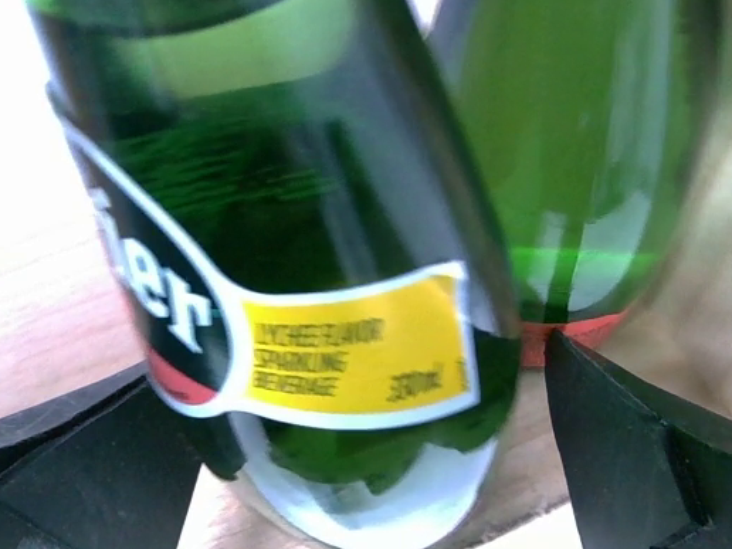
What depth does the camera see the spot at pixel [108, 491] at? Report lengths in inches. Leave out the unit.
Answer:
3.7
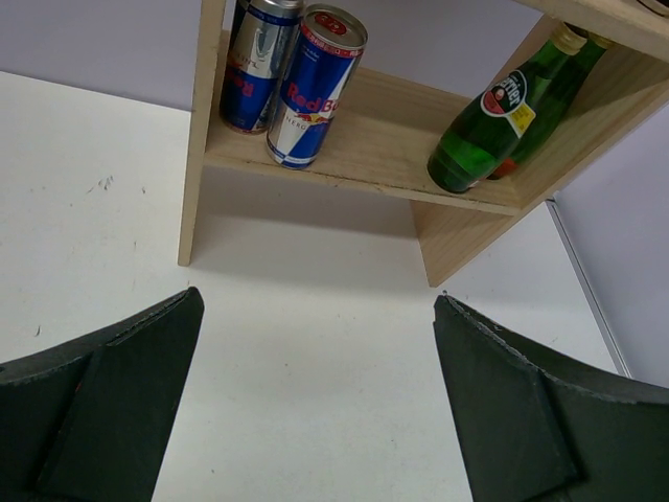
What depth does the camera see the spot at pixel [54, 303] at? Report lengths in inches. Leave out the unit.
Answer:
18.2
